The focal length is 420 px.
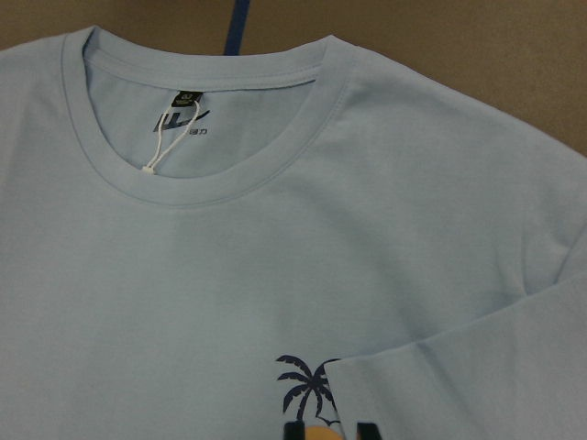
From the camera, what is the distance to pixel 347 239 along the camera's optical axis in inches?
9.05

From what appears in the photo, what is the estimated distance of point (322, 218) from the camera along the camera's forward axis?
0.23 metres

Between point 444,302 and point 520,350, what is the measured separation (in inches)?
1.54

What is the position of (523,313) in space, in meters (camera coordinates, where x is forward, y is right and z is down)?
(0.199, 0.108, 0.044)

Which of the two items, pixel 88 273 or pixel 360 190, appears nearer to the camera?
pixel 360 190

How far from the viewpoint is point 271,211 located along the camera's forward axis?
0.24 m

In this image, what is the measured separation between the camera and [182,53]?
272 mm

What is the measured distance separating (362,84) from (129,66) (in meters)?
0.15

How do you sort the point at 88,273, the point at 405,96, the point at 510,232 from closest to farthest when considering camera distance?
the point at 510,232 < the point at 405,96 < the point at 88,273

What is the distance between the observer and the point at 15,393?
0.25m

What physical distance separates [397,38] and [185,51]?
13.2cm

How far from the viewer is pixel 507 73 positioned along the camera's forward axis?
0.756ft

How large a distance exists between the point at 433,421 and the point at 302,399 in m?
0.07

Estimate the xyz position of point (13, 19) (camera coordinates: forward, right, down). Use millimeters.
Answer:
(305, -204, -144)

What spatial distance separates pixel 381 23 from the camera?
0.25 meters

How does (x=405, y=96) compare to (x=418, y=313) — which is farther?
(x=405, y=96)

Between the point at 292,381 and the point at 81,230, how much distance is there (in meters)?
0.16

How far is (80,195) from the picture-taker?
268 mm

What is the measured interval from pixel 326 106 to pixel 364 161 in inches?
1.59

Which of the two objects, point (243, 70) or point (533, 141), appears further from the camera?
point (243, 70)

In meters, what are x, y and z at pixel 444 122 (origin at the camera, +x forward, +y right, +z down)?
(0.230, 0.081, -0.052)

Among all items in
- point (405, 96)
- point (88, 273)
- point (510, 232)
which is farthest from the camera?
point (88, 273)

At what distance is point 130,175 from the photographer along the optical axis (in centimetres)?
26.3
